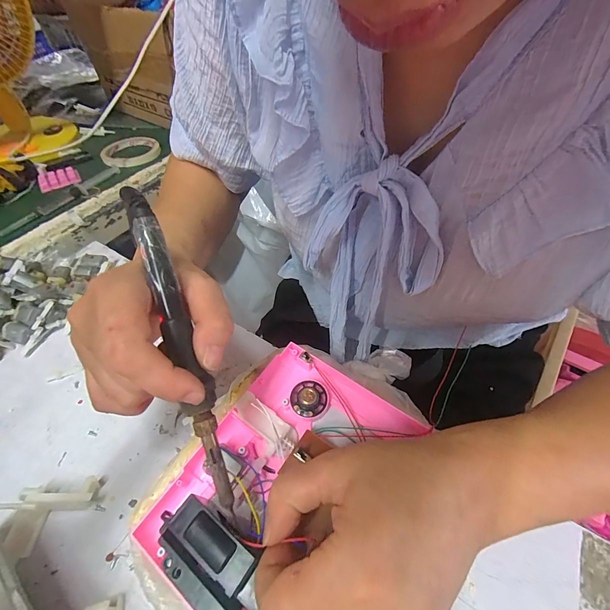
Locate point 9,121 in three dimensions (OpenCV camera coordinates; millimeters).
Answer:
(-541, -335, 575)

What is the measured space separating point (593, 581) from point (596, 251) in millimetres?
212

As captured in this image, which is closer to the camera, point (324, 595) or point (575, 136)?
point (324, 595)

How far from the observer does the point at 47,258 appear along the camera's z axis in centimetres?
39.1

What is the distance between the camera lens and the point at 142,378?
14.8 cm

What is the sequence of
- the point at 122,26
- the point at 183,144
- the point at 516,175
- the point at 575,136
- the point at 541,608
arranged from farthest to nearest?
the point at 122,26, the point at 183,144, the point at 541,608, the point at 516,175, the point at 575,136

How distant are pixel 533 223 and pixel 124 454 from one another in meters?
0.339

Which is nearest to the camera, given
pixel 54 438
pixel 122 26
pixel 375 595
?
pixel 375 595

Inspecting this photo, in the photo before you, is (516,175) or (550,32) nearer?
(550,32)

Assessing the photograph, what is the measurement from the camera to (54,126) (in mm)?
605

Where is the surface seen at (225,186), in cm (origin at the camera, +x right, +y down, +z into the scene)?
(-9.0, -13.3, 35.4)

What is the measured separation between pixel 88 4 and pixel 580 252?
34.40 inches

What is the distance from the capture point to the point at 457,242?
0.689 ft

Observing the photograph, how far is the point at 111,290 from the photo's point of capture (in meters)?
0.158

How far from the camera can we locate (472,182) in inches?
7.24

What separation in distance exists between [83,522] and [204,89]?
0.358 meters

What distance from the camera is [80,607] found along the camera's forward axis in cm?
19.8

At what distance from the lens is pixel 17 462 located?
10.03 inches

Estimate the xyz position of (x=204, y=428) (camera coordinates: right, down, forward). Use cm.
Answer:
(-5.5, 6.8, 17.4)

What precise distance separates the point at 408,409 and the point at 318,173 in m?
0.192

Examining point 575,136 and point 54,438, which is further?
point 54,438

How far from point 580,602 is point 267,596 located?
211mm

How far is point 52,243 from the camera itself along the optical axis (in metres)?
0.407
